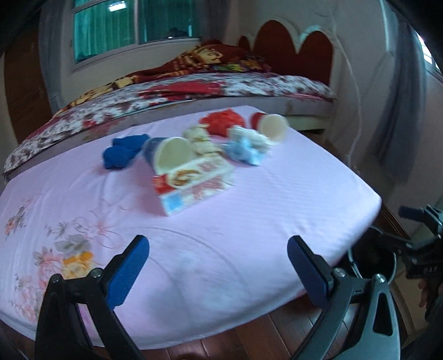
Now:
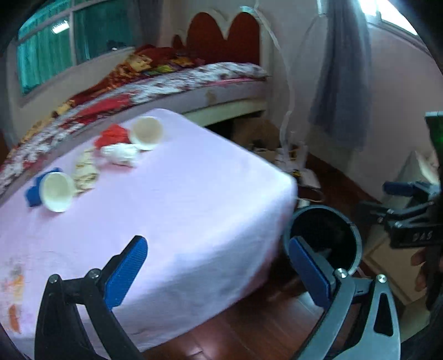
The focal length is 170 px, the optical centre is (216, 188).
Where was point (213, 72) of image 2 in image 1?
[292, 84]
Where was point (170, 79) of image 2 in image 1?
[256, 81]
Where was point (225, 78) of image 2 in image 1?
[301, 92]
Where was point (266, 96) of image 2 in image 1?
[329, 117]
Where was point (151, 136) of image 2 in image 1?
[273, 132]
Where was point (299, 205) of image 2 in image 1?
hidden
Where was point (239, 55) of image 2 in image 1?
[308, 72]
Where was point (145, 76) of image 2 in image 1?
[214, 69]
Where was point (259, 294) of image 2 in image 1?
[306, 297]
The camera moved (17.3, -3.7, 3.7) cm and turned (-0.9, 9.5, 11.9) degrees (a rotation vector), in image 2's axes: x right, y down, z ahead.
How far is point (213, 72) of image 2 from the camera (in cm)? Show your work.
Match in image 1: (292, 84)
Lens distortion: too large to triangulate
Estimated depth ≈ 69.5 cm
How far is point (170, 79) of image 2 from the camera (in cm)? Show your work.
Match in image 1: (256, 81)
Lens distortion: too large to triangulate
Estimated depth ≈ 62.4 cm
